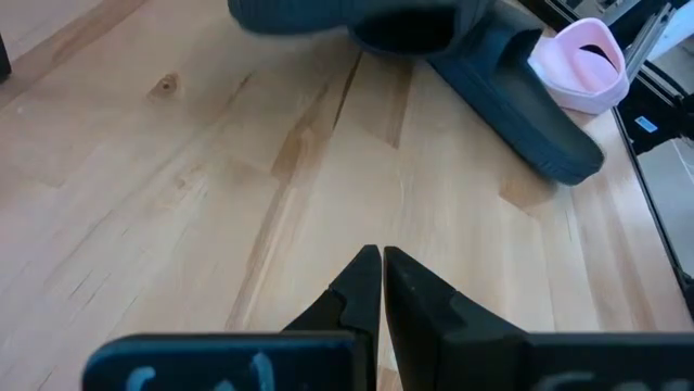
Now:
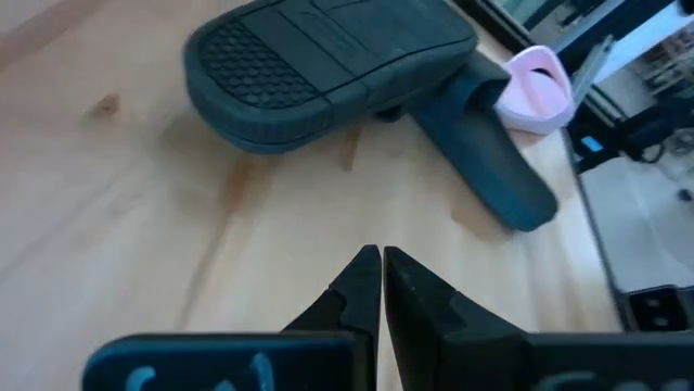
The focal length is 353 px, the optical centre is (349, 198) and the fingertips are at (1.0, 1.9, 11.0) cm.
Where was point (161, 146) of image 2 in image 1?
[220, 120]
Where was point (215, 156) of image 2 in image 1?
[269, 130]
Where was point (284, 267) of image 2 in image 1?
[338, 240]
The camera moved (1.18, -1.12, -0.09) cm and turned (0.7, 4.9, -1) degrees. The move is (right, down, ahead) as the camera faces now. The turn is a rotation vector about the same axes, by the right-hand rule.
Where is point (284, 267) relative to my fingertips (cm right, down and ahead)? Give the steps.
Same point in image 1: (338, 240)
Lens distortion: small
Corrected for the turn = (338, 240) rotated by (-0.7, -4.9, 1) degrees = (307, 244)
Parallax in x = 307 - 284 = 23 px
Pixels from centre = 307 - 349 = -42 px
Depth = (focal length * move right - pixels from centre * move ahead) / parallax = (353 * 1.18 - (-42) * (-0.09)) / 23 = (416.54 - 3.78) / 23 = 412.76 / 23 = 17.9 cm
Right of the camera = (x - centre x) * depth / focal length = (284 - 349) * 17.9 / 353 = -3.3 cm
Down from the camera = (y - centre y) * depth / focal length = (267 - 198) * 17.9 / 353 = 3.5 cm
From the fingertips = (right, down, depth) - fingertips = (-3.3, 3.5, 17.9) - (1.0, 1.9, 11.0) = (-4.3, 1.6, 6.9) cm
Is that point where the fingertips would close? no
